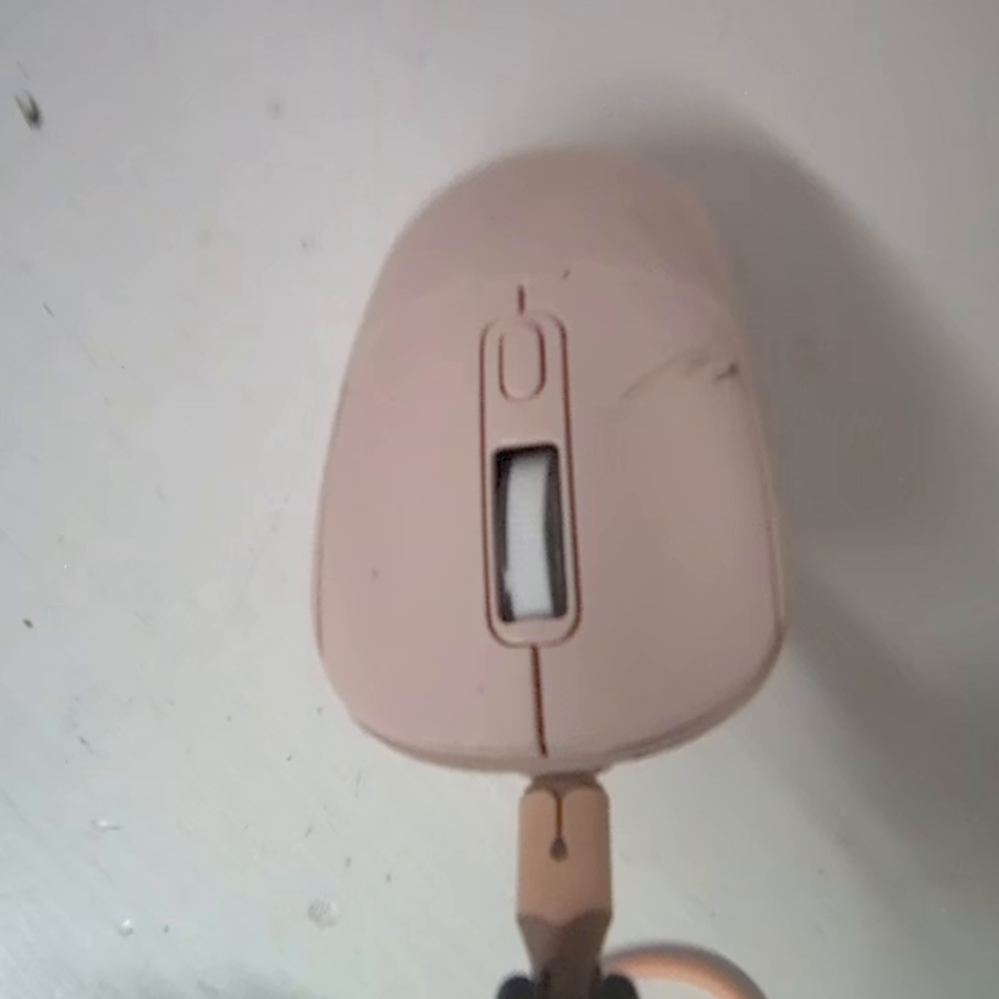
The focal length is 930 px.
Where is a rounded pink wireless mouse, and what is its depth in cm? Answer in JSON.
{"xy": [549, 559], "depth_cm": 10.0}
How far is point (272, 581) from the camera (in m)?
0.17
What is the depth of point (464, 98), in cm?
18.6
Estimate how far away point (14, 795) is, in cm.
16.4
